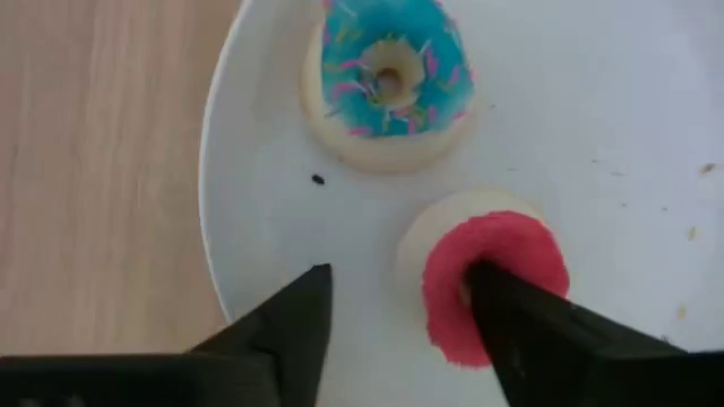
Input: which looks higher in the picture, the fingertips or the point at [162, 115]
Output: The point at [162, 115] is higher in the picture.
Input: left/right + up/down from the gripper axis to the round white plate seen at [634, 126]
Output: It's 73 mm to the right and 41 mm up in the gripper's frame.
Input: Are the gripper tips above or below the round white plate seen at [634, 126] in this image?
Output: In the image, the gripper tips are below the round white plate seen at [634, 126].
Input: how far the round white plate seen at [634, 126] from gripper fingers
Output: 86 mm from the fingertips.
